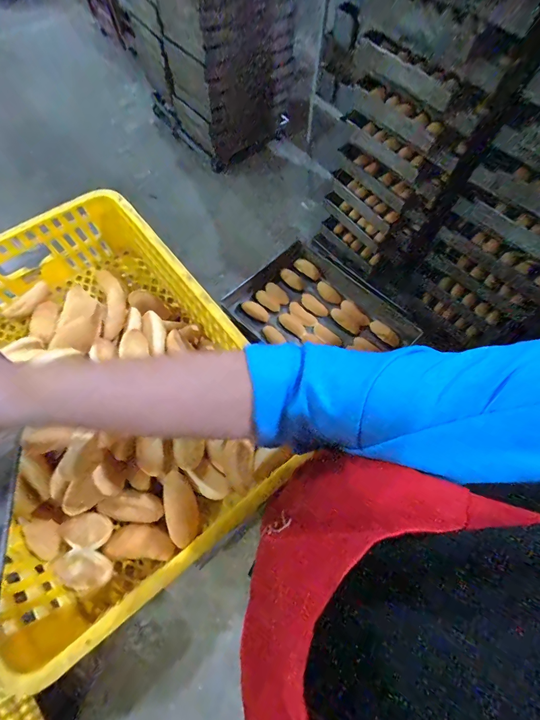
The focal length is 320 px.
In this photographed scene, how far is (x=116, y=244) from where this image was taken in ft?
2.20

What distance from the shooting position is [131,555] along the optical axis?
0.45m

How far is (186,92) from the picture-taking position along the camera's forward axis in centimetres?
195.7

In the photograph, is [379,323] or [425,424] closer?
[425,424]

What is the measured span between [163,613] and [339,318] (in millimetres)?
1211

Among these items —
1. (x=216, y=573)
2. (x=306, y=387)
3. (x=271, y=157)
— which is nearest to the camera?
(x=306, y=387)

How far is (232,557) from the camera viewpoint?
126.6 cm

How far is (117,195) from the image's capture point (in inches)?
22.96

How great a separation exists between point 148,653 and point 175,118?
278.1cm

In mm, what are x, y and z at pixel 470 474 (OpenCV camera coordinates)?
(111, 63, 175)

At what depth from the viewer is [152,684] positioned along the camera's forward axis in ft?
3.57

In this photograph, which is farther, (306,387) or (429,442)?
(306,387)

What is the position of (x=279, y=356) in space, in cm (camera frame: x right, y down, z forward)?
(0.8, -0.3, 28.0)

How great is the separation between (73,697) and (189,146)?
2.72 meters

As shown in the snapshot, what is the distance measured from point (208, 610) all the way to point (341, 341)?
1.08 m

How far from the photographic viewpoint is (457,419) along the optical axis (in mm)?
188

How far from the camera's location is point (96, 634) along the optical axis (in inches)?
12.82

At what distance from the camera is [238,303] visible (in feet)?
3.38

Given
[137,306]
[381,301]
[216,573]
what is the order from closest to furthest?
[137,306]
[381,301]
[216,573]

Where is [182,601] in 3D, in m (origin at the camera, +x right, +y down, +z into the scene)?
(-0.317, 0.874, 1.150)

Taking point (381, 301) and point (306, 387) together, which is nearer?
point (306, 387)

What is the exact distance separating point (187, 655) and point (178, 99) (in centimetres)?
283.8

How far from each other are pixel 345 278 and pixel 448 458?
0.93m
